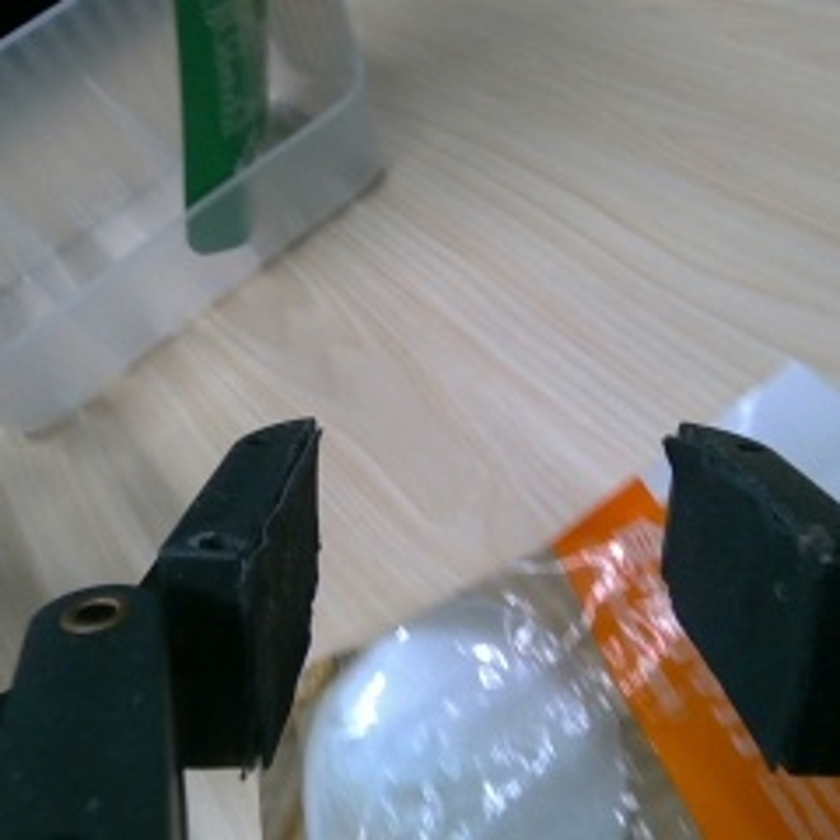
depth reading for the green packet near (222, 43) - 278mm
